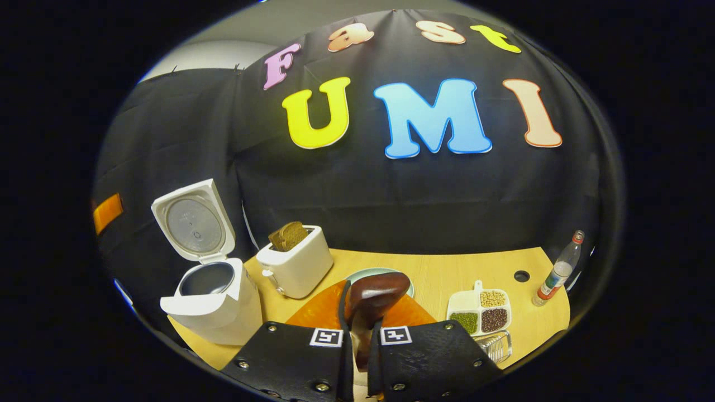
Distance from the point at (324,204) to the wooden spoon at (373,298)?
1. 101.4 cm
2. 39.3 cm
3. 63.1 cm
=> 3
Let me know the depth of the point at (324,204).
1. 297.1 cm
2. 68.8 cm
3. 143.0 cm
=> 2
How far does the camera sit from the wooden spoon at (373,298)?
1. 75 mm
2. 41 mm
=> 1
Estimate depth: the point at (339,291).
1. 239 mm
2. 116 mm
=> 2
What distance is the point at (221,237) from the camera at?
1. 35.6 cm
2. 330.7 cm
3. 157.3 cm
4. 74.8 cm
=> 1
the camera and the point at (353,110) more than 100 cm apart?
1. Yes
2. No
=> 2
